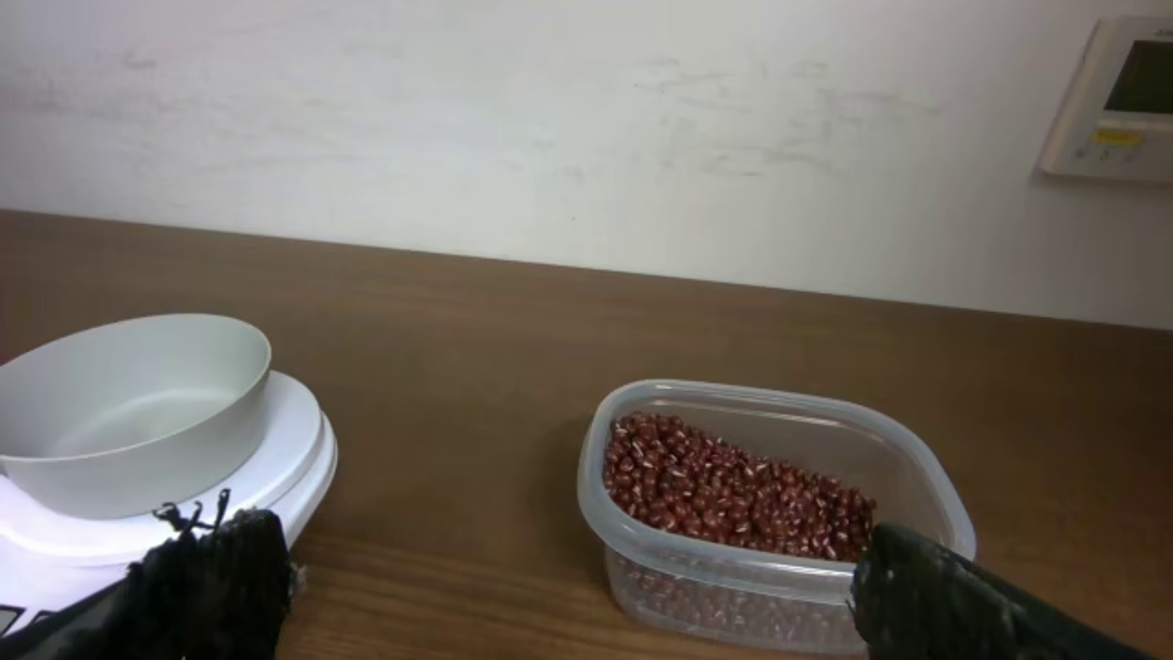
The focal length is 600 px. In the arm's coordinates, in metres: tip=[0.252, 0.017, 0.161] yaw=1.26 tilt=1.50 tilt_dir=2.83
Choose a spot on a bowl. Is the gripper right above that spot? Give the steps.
Bowl: at (132, 420)
Where the gripper would land: below the image
Offset right in the image ≈ -0.237 m
Offset up in the image ≈ 0.184 m
Image right, in the arm's axes = (cos(yaw), sin(yaw)) = (cos(1.26), sin(1.26)) = (0.306, 0.952)
Image up, in the arm's axes = (-sin(yaw), cos(yaw)) = (-0.952, 0.306)
Move = offset right × image right + offset up × image up = -0.237 × (0.306, 0.952) + 0.184 × (-0.952, 0.306) = (-0.248, -0.169) m
Target = tip + move = (0.252, 0.017) + (-0.248, -0.169) = (0.004, -0.152) m
Length of the move = √((-0.248)² + (-0.169)²) = 0.300 m
Lined up (within 0.02 m)? 0.300 ≥ 0.02, so no
